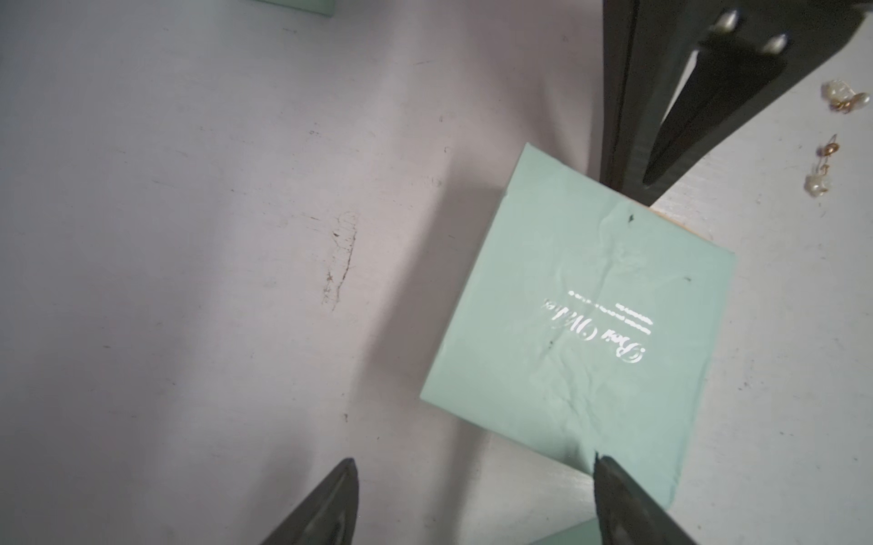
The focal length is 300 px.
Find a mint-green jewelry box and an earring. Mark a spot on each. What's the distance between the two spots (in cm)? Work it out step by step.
Mint-green jewelry box: at (571, 362), depth ≈ 10.1 cm
Earring: at (814, 188), depth ≈ 16.6 cm
Difference across the image ≈ 17.4 cm
Depth difference = 16.6 - 10.1 = 6.5 cm
Distance = √(difference across the image² + depth difference²) = √(17.4² + 6.5²) = 18.6 cm
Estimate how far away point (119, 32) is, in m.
0.130
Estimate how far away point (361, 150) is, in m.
0.138
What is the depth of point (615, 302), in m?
0.105
